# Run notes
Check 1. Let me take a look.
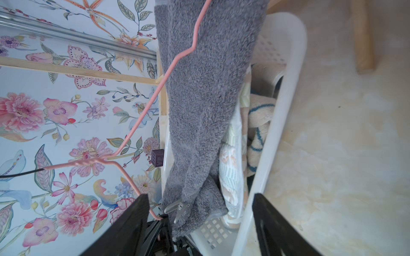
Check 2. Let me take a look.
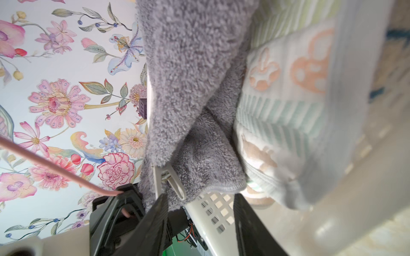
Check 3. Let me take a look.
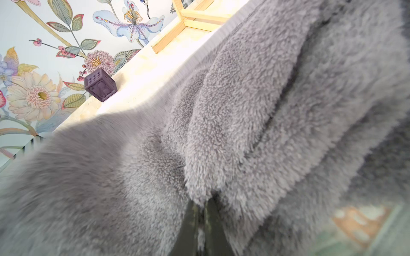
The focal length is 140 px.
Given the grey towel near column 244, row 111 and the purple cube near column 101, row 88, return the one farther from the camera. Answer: The purple cube
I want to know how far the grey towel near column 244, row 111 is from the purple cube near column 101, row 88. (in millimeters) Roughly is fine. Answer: 433 millimetres
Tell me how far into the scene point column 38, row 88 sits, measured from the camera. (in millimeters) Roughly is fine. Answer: 414 millimetres
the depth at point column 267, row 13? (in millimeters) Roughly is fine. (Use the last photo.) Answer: 81 millimetres
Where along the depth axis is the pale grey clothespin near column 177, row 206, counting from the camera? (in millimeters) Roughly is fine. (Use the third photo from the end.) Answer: 254 millimetres
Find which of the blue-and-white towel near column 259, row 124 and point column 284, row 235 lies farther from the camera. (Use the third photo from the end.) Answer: The blue-and-white towel near column 259, row 124
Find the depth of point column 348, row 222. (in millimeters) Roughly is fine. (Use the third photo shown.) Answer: 78 millimetres
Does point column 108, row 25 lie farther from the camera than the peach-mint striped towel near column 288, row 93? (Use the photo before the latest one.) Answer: Yes
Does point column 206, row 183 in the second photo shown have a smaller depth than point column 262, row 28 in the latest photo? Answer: No
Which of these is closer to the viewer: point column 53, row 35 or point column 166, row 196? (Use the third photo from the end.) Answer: Point column 166, row 196
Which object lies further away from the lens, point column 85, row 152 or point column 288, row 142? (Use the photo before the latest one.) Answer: Point column 85, row 152
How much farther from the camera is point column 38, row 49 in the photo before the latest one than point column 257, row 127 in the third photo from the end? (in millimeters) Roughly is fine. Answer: 233 millimetres
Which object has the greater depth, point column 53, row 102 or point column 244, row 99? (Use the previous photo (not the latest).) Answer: Point column 53, row 102
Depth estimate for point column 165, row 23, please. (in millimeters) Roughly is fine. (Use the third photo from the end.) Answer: 206 millimetres
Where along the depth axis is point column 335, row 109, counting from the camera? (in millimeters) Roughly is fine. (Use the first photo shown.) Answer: 187 millimetres
